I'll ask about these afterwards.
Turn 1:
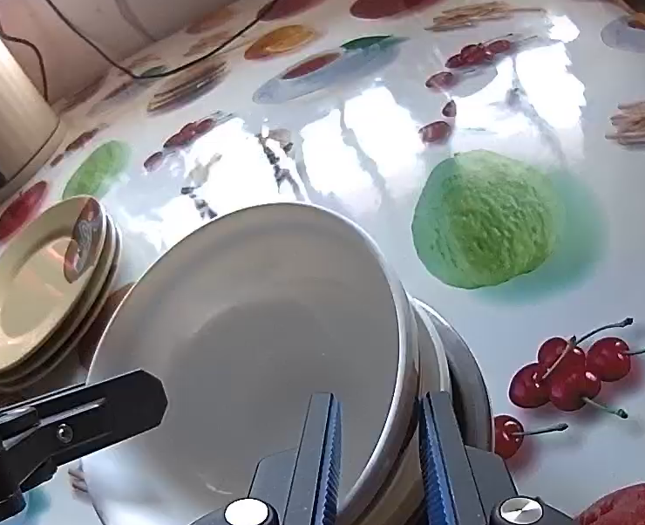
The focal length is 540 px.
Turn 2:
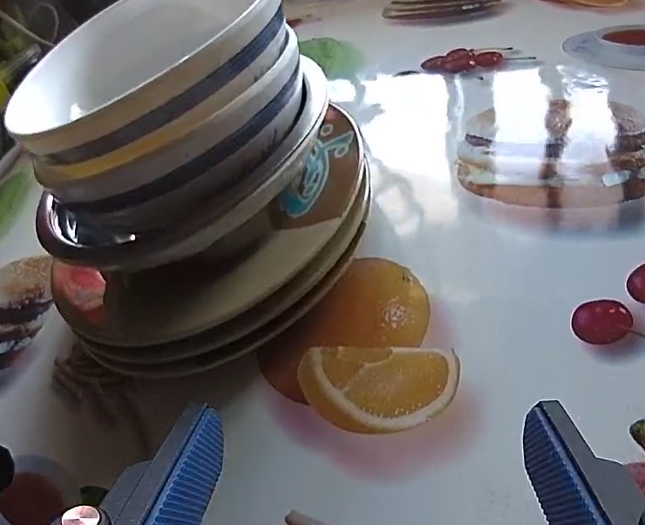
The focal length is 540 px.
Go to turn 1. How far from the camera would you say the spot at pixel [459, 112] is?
Approx. 30.7 cm.
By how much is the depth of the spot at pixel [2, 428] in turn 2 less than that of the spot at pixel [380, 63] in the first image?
17.1 cm.
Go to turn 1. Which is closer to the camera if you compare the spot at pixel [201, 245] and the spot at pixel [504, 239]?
The spot at pixel [201, 245].
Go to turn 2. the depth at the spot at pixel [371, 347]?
Approx. 18.2 cm.
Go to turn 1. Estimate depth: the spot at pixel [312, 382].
Approx. 15.5 cm.
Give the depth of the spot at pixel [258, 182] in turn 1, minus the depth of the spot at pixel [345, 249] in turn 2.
15.2 cm.
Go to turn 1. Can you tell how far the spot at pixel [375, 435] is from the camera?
Approx. 12.9 cm.
